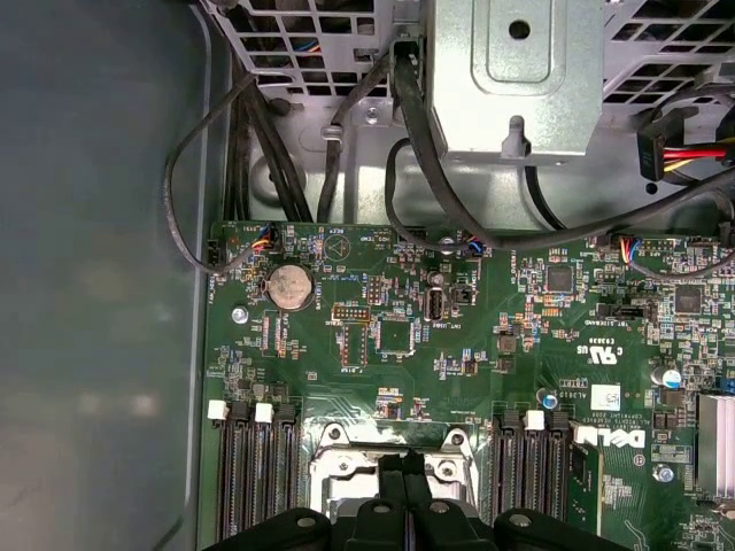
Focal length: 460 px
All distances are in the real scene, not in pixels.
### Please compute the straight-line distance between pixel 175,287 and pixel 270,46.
~0.103 meters.

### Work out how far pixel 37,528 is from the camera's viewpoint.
~0.114 meters.

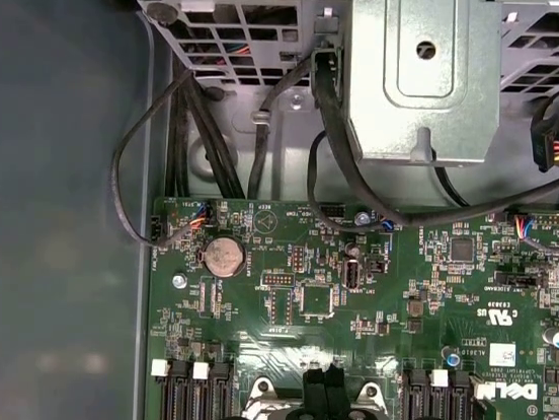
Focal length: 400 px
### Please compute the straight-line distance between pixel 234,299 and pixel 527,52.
~0.175 meters.

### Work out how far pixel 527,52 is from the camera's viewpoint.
~0.163 meters.

